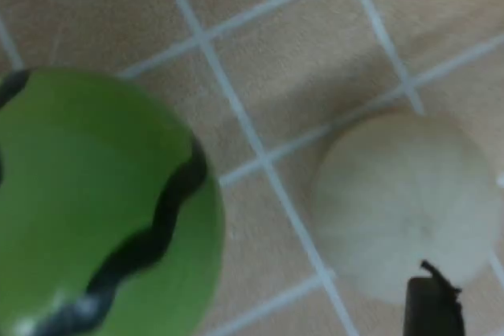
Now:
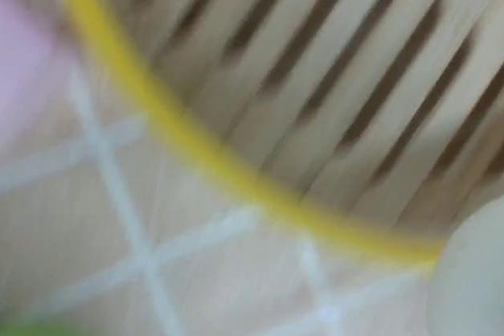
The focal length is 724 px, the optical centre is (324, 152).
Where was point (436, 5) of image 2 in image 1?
out of view
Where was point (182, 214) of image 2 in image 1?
out of view
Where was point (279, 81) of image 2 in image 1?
out of view
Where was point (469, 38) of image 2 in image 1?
out of view
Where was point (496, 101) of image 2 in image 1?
out of view
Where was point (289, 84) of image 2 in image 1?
out of view
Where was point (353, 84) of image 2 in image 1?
out of view
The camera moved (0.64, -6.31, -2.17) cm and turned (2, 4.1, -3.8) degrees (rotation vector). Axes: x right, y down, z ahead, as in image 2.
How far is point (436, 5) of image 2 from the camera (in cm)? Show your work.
Same point in image 1: out of view, so can't triangulate
Depth by eye ~ 22.1 cm
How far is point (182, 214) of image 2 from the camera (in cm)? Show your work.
Same point in image 1: out of view, so can't triangulate
Depth by eye ~ 23.4 cm
